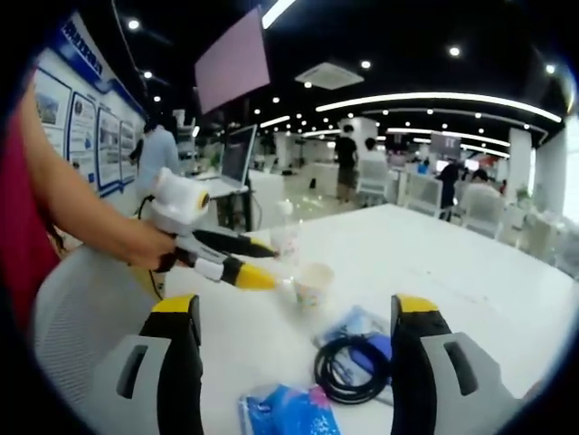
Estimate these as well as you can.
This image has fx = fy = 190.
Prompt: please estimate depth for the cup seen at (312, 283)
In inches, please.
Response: 11.7

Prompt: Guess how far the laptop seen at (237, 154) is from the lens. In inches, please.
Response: 30.4

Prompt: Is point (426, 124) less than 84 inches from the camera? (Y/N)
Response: N

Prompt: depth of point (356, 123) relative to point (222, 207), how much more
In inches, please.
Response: 106.4

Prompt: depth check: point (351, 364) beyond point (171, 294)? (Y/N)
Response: N

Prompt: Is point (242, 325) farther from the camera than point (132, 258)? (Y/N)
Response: Y

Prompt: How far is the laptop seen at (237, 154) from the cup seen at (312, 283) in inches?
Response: 25.9

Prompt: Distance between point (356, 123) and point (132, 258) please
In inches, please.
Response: 208.9

